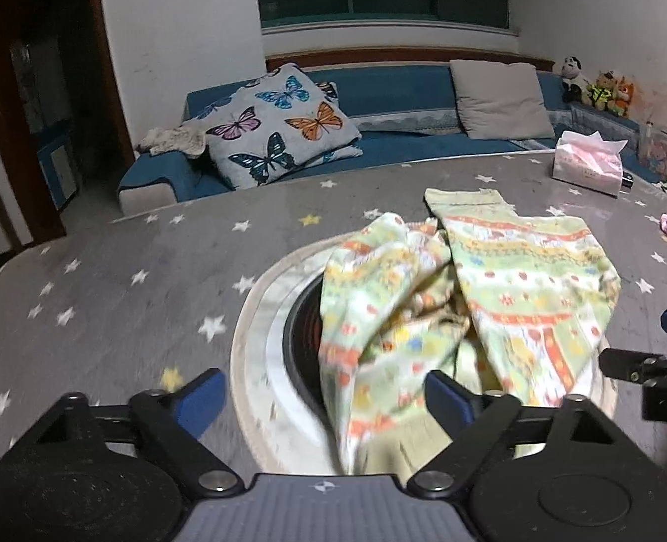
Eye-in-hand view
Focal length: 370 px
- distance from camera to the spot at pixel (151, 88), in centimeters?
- 157 cm
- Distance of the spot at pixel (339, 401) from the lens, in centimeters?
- 20 cm
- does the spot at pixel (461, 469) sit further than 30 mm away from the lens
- yes
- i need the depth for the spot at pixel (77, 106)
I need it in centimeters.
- 276 cm
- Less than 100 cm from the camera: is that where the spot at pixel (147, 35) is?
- no
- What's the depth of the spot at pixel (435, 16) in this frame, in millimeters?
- 2251 mm
